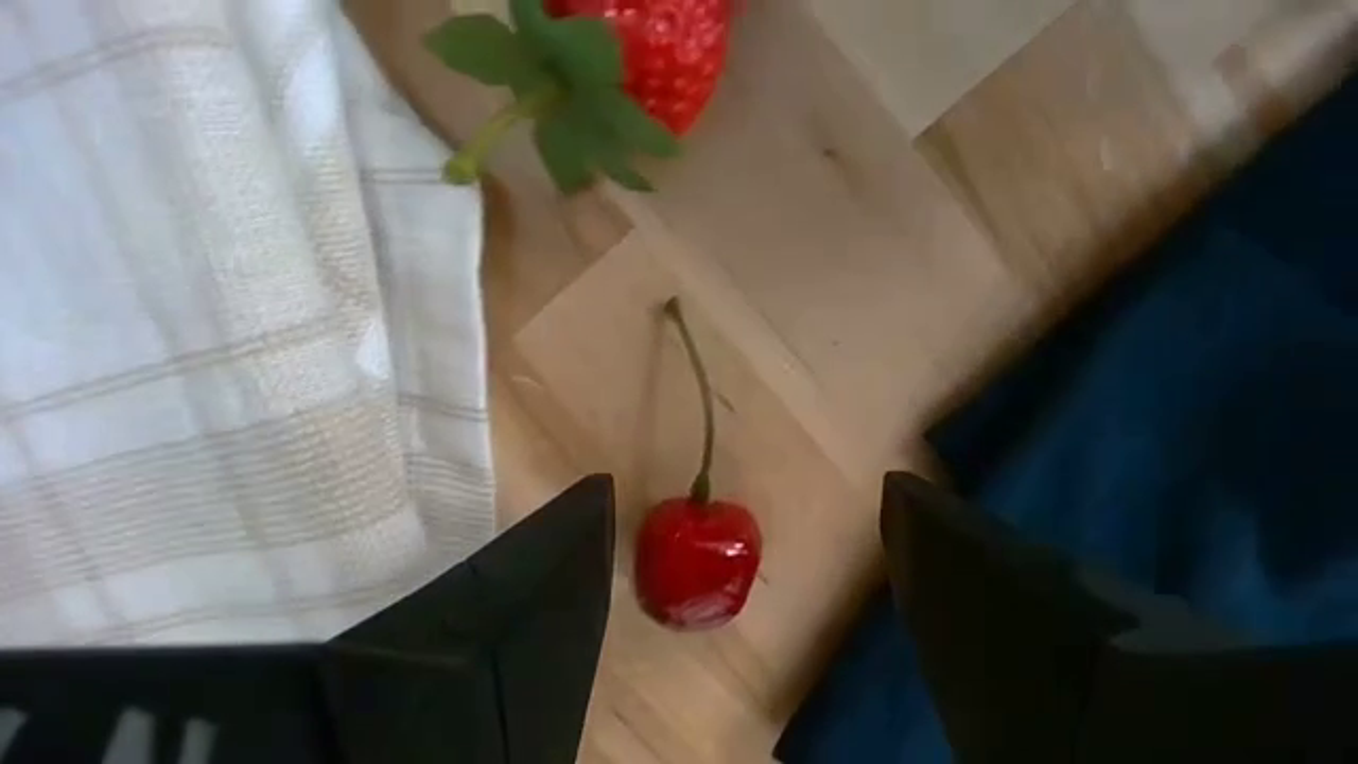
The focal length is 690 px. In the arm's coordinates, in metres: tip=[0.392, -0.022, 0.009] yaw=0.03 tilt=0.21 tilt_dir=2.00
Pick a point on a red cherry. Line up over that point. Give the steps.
Red cherry: at (697, 557)
Going straight down, the gripper lands at: (759, 469)
Error right in the image ≈ -0.010 m
Error up in the image ≈ -0.010 m
Image right, in the arm's axes = (cos(yaw), sin(yaw)) = (cos(0.03), sin(0.03)) = (1.000, 0.030)
Image up, in the arm's axes = (-sin(yaw), cos(yaw)) = (-0.030, 1.000)
Move = error right · image right + error up · image up = -0.010 · (1.000, 0.030) + (-0.010) · (-0.030, 1.000) = (-0.010, -0.010) m
Goal = tip + move = (0.392, -0.022) + (-0.010, -0.010) = (0.382, -0.032) m
Length of the move = √((-0.010)² + (-0.010)²) = 0.014 m
Lined up already (within 0.02 m)? 0.014 < 0.02, so yes
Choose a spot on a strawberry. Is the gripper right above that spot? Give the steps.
Strawberry: at (635, 43)
Going straight down, the gripper lands at: (759, 469)
Error right in the image ≈ -0.017 m
Error up in the image ≈ 0.064 m
Image right, in the arm's axes = (cos(yaw), sin(yaw)) = (cos(0.03), sin(0.03)) = (1.000, 0.030)
Image up, in the arm's axes = (-sin(yaw), cos(yaw)) = (-0.030, 1.000)
Move = error right · image right + error up · image up = -0.017 · (1.000, 0.030) + 0.064 · (-0.030, 1.000) = (-0.019, 0.063) m
Goal = tip + move = (0.392, -0.022) + (-0.019, 0.063) = (0.373, 0.041) m
Length of the move = √((-0.019)² + 0.063²) = 0.066 m
Lined up (within 0.02 m)? 0.066 ≥ 0.02, so no
